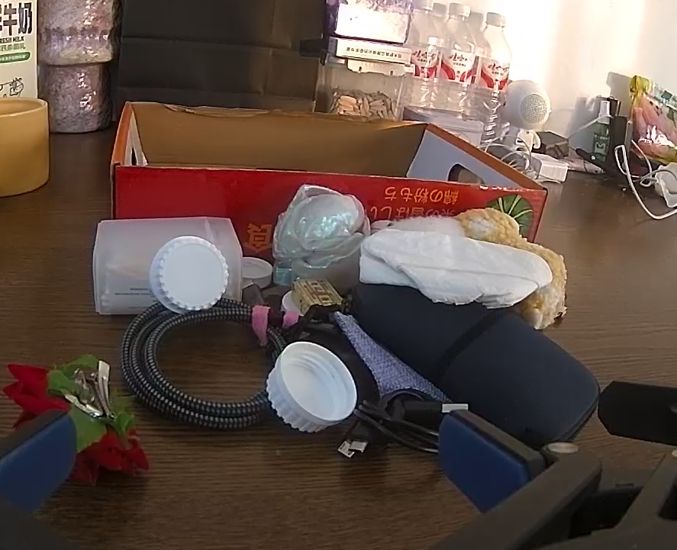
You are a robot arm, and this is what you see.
Input: Does point 242,347 fall at a range of less than 13 cm from the camera? Reply YES or NO.
Output: NO
Input: Camera-to-point 166,323 range? Reply in plain English.
Output: 27 cm.
Input: Point 299,326 is how far from the camera? Reply in plain English.
Output: It's about 29 cm away.
Input: I need to know which of point 110,523 and point 201,8 is farther from the camera. Reply in plain English.
Output: Point 201,8 sits farther back.
Input: closer to camera: point 247,40 or point 115,496? Reply in plain English.
Output: Point 115,496 is closer.
Input: How much distance lies between point 247,40 and point 299,326, point to point? Reply in plain English.
Output: ~50 cm
Input: I'm wondering how far point 201,8 is from point 242,347. Reply in plain English.
Output: Looks like 51 cm.
Input: How far are point 166,323 and point 110,523 from each other? Reply in plain English.
Output: roughly 11 cm
